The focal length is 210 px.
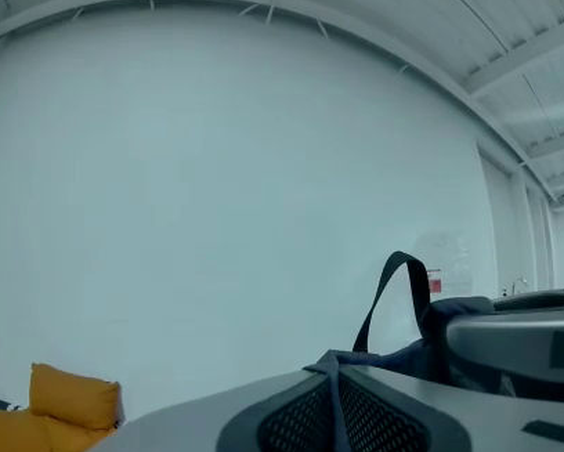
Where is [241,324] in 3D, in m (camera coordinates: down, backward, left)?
(0.330, -0.673, 0.151)

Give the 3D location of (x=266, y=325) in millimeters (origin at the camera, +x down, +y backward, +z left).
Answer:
(346, -688, 66)

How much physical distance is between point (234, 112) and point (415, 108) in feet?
4.061

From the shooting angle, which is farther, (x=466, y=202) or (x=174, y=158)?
(x=466, y=202)

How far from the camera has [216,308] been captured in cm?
67.0

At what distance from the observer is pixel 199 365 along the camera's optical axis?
603 mm

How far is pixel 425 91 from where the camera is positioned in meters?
1.379

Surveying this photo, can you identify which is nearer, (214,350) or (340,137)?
(214,350)

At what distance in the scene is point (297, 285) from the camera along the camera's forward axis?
751 millimetres

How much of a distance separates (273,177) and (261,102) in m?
0.377

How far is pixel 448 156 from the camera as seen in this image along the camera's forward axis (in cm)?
122.5

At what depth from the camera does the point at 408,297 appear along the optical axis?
83.6cm

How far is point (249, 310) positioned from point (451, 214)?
1311 mm

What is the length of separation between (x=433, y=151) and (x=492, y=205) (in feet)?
4.422

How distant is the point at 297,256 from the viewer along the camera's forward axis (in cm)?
78.0

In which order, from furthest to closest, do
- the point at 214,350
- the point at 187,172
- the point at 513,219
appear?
the point at 513,219
the point at 187,172
the point at 214,350

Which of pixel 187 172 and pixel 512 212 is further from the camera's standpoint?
pixel 512 212

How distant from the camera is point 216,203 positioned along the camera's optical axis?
2.507ft

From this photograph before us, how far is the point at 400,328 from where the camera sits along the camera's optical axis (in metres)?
0.782

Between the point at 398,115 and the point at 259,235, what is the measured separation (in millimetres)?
1167

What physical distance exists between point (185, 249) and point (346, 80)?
121.6 centimetres

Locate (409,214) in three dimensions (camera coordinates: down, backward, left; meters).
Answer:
(-0.080, -0.970, -0.660)

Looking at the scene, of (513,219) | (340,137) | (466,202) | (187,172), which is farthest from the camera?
(513,219)
